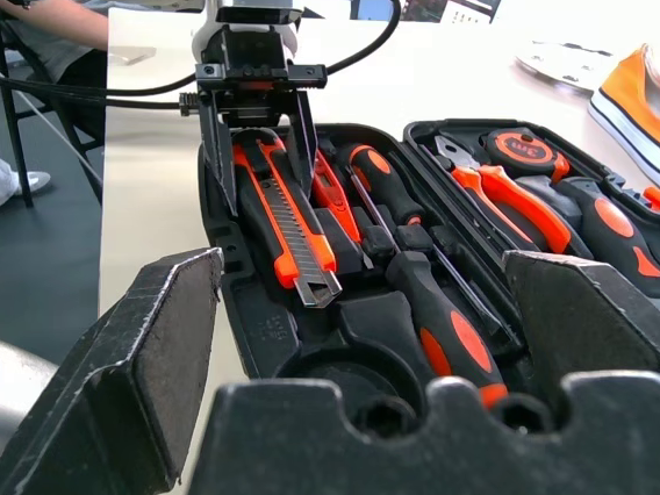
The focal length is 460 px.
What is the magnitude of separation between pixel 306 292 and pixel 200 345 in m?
0.12

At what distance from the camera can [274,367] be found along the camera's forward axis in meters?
0.18

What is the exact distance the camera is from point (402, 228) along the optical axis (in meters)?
0.26

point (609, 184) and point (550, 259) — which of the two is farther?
point (609, 184)

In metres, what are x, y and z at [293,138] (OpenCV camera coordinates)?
(-0.022, -0.064, 0.270)

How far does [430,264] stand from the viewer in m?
0.25

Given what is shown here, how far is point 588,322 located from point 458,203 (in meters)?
0.22

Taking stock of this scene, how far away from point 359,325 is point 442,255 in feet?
0.25

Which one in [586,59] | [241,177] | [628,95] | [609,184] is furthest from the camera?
[586,59]

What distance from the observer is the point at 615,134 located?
0.46 meters

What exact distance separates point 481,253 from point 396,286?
54 mm

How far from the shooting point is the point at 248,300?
208mm

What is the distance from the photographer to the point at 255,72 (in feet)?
0.80

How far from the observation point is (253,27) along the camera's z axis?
247 millimetres

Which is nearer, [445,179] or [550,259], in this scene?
[550,259]

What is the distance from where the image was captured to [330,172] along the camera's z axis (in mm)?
297

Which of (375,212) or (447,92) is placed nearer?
(375,212)

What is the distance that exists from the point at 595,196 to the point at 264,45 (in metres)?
0.23

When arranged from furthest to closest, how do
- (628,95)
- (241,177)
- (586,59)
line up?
(586,59), (628,95), (241,177)

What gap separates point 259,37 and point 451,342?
0.608 feet

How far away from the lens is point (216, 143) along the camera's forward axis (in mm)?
253

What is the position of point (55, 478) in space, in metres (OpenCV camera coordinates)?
(-0.032, 0.027, 0.053)

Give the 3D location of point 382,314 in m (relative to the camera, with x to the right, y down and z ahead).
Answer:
(0.024, 0.030, 0.210)
